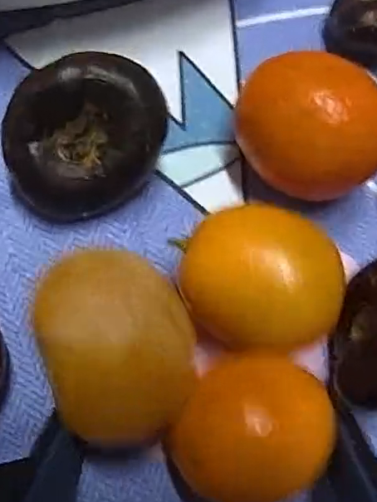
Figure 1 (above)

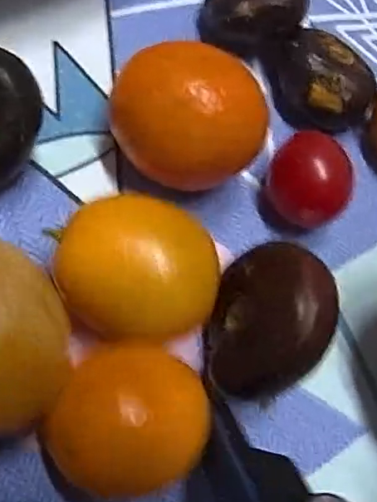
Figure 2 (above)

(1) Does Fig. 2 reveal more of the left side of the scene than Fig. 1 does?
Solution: no
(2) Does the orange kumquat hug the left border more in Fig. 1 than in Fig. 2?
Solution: no
